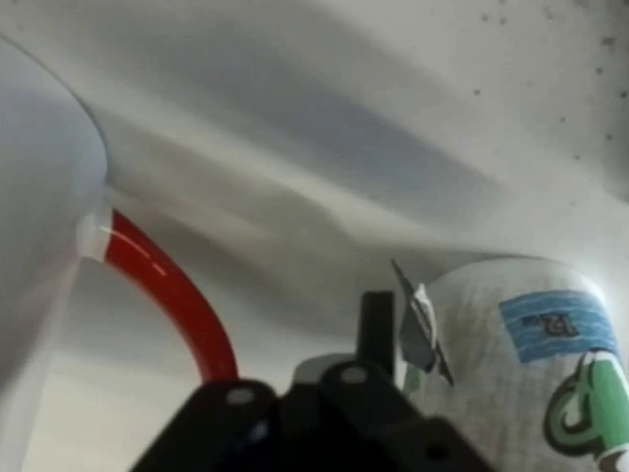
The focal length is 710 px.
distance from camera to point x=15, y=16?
I'd say 158 millimeters.
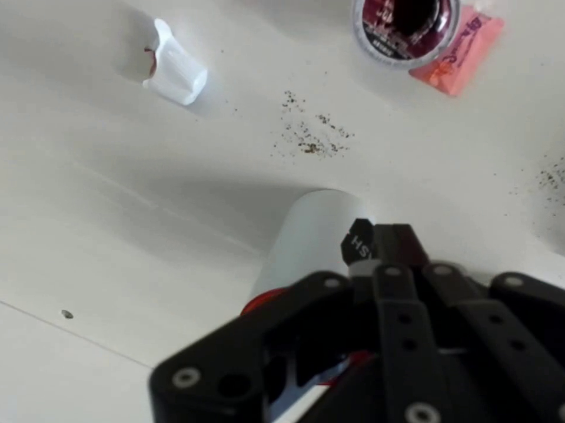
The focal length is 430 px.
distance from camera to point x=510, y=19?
I'd say 226 millimeters.
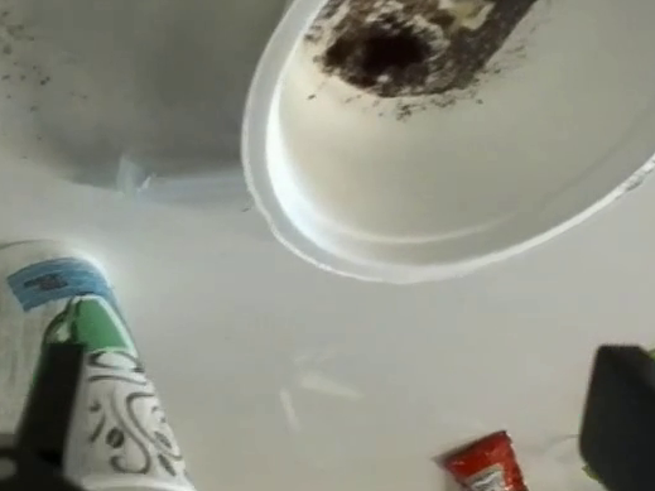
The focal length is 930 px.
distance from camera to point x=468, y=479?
I'd say 562 millimeters.
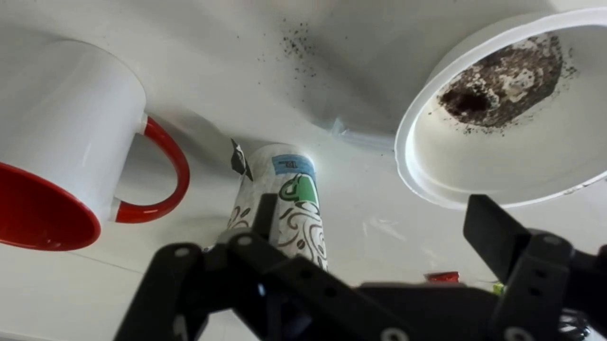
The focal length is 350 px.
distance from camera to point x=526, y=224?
I'd say 372 millimeters.
